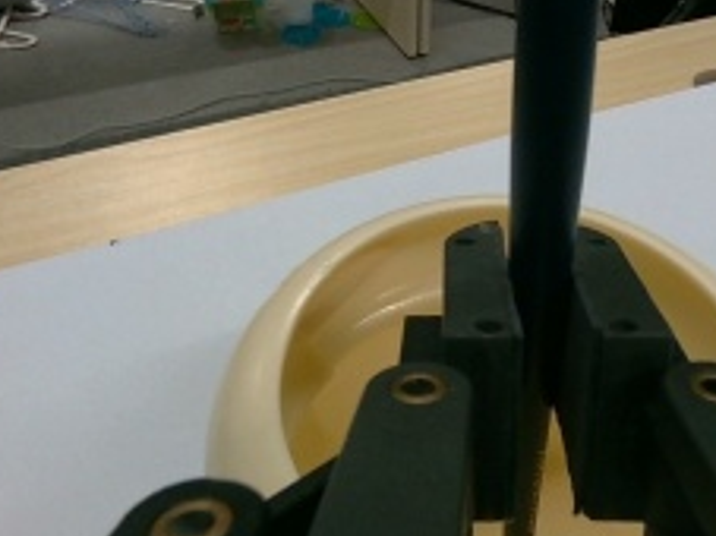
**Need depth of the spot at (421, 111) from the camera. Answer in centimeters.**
37.5 cm

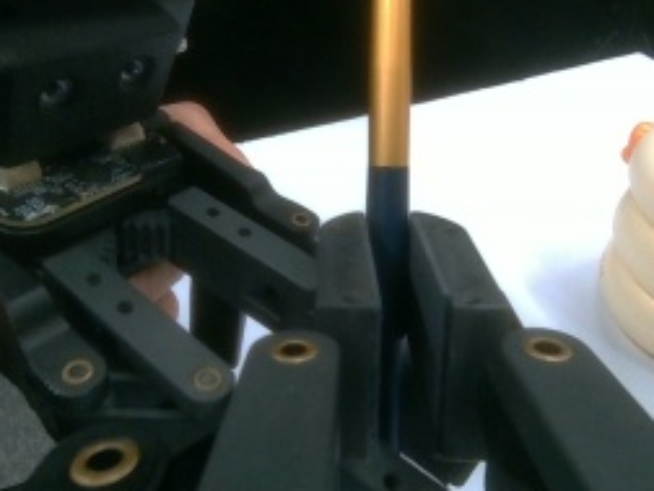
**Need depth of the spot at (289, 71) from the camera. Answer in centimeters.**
85.5 cm

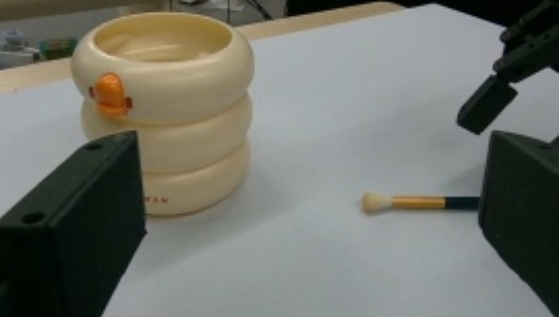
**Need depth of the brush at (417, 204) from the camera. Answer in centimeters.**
29.0 cm

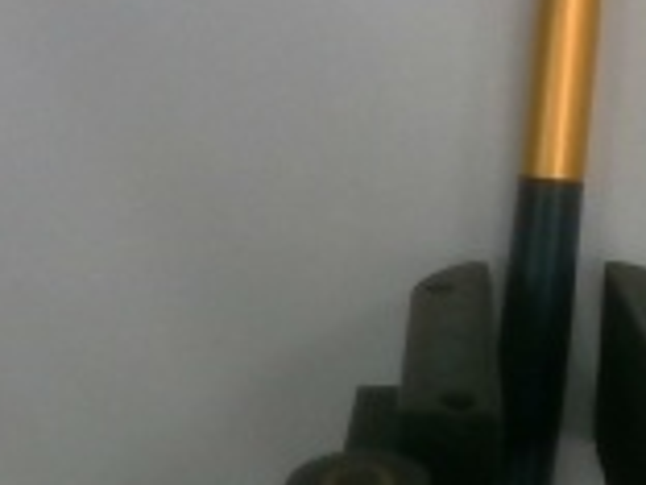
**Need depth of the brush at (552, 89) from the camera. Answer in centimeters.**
8.4 cm

